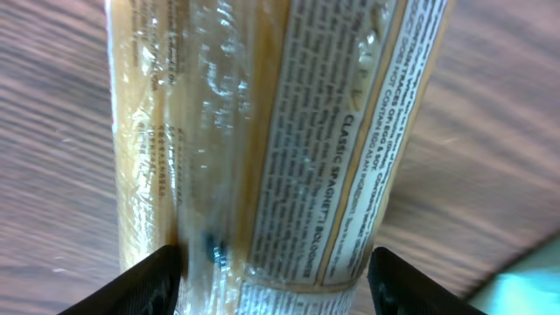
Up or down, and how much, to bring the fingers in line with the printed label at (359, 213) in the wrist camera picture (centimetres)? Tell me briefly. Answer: Looks like 2.3 cm up.
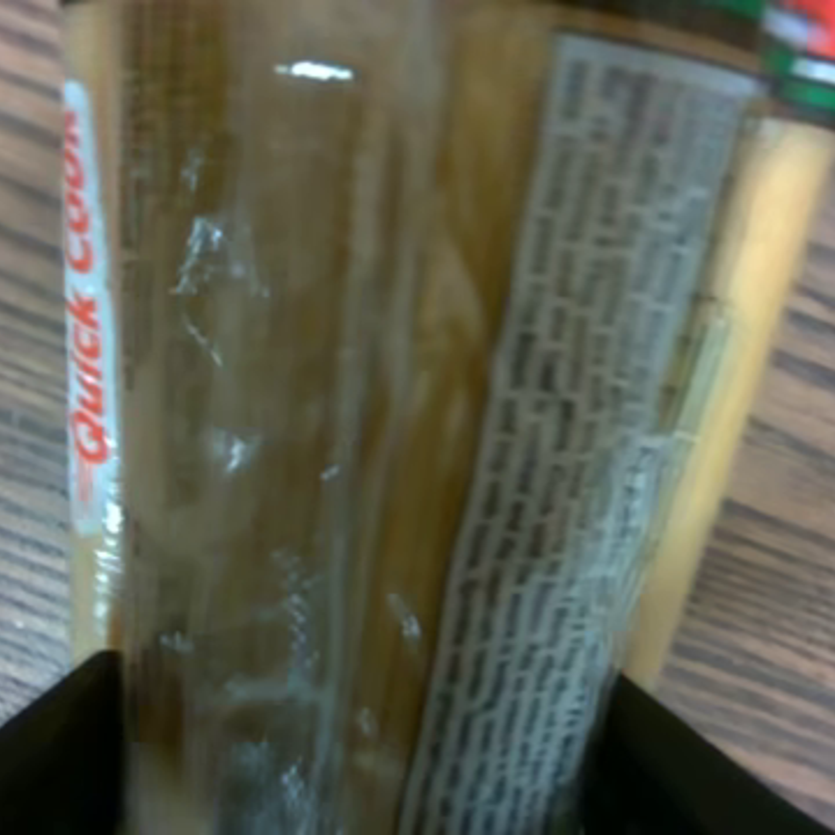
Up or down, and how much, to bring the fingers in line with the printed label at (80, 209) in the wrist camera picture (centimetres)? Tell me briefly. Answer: Looks like 5.6 cm up.
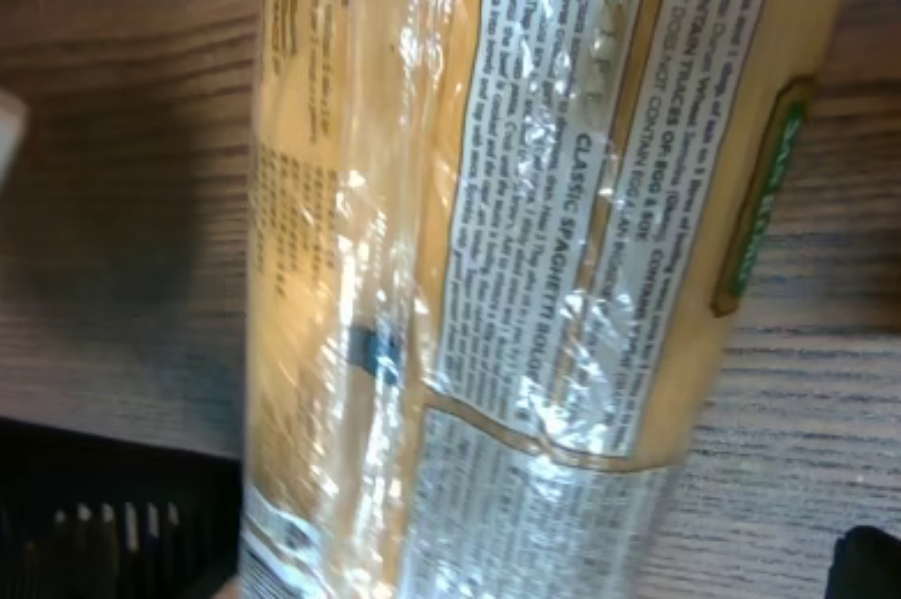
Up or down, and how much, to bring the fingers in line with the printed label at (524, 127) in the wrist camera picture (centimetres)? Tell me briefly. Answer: Looks like 5.3 cm up.
